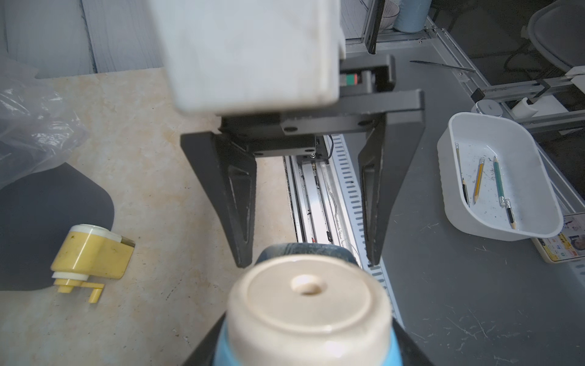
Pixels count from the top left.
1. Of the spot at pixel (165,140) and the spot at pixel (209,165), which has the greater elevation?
the spot at pixel (209,165)
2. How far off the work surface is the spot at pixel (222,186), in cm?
27.0cm
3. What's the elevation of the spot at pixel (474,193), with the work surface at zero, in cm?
0.0cm
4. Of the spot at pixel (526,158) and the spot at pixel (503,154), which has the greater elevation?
the spot at pixel (526,158)
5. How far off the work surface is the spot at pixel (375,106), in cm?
30.1cm
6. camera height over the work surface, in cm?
37.0cm
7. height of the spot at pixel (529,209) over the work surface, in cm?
2.5cm
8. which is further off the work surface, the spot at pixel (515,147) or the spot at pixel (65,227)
the spot at pixel (65,227)
